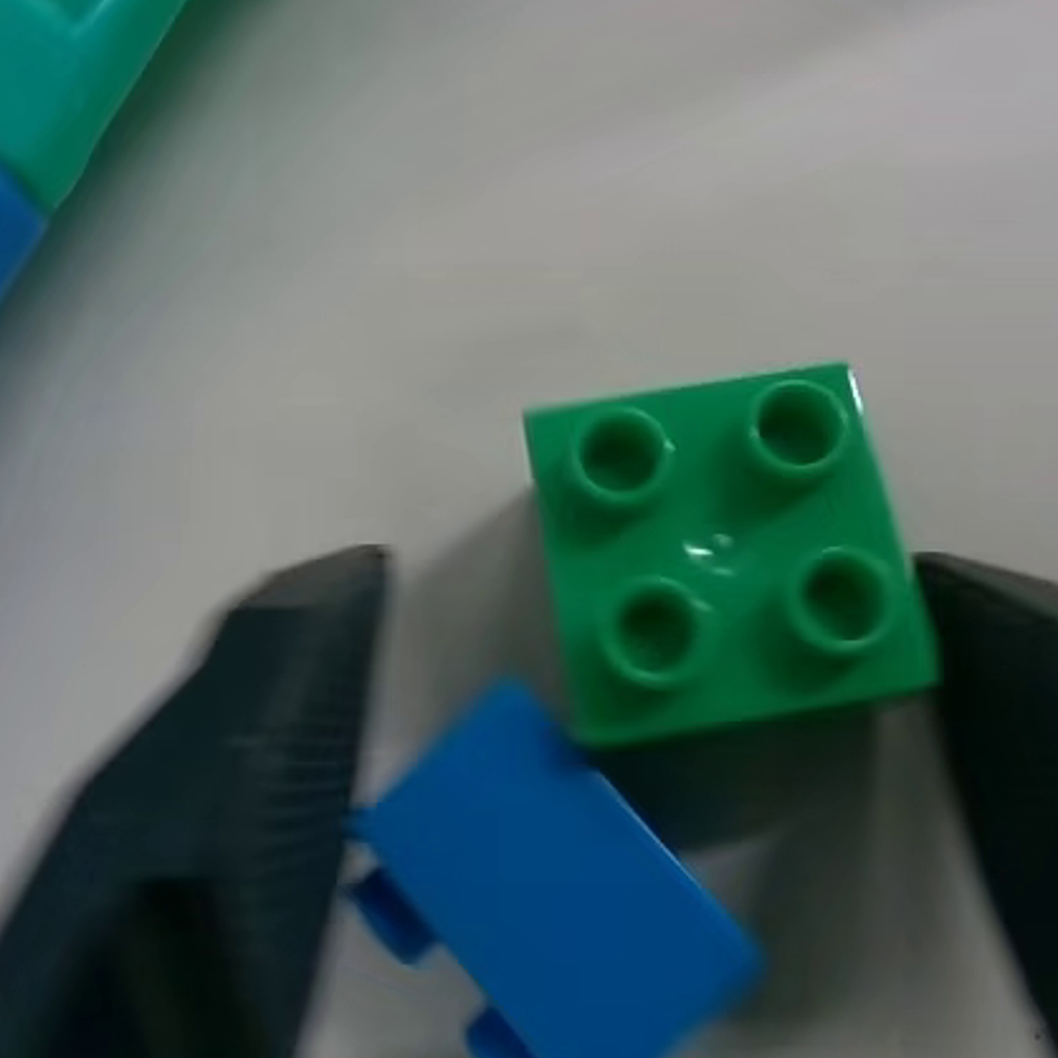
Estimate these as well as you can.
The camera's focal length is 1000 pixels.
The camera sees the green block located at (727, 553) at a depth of nine centimetres.
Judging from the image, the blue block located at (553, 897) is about three centimetres long.
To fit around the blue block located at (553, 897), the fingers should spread two centimetres.
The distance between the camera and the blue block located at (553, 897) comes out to nine centimetres.
